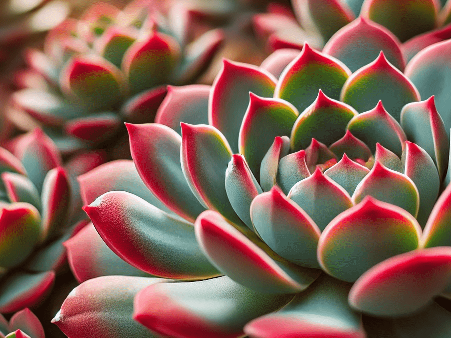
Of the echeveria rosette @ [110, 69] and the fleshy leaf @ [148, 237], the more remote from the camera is the echeveria rosette.
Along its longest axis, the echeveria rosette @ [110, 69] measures 10 cm.
